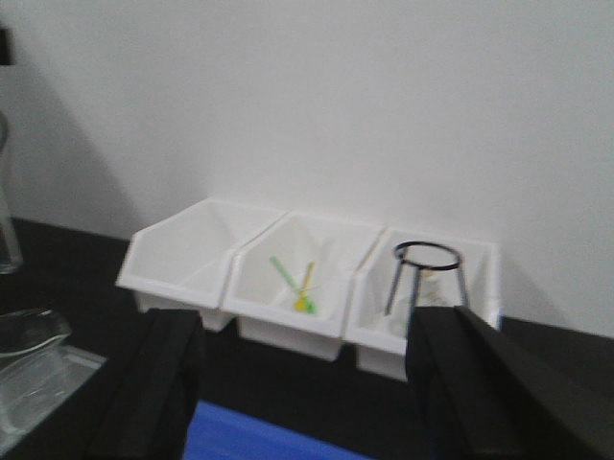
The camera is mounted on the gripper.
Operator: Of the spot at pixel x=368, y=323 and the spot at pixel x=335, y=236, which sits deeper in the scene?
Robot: spot at pixel x=335, y=236
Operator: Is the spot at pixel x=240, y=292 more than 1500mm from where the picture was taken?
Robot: no
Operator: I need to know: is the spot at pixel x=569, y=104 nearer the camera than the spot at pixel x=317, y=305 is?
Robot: yes
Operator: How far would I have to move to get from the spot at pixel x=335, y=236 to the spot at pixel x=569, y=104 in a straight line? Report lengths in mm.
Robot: 365
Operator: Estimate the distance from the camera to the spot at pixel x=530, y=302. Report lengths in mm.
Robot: 684
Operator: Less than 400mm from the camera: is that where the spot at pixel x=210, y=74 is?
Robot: no
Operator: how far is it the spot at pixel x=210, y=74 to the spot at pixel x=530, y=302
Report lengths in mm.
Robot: 593
